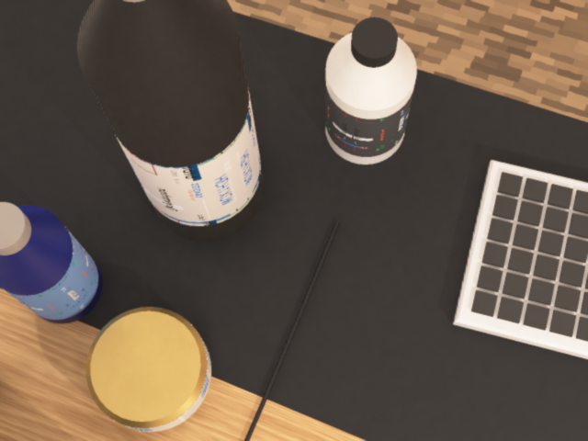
1. Tell me by how much the can at x=148, y=369 is farther from the camera than the point at x=210, y=135. Use cm.
11.0
2. Tell me by how much the point at x=556, y=222 is farther from the camera than the point at x=124, y=126. Use cm.
17.1
3. Tell me by how much the point at x=285, y=206 is farther from the camera than the point at x=379, y=88. Use cm.
9.6
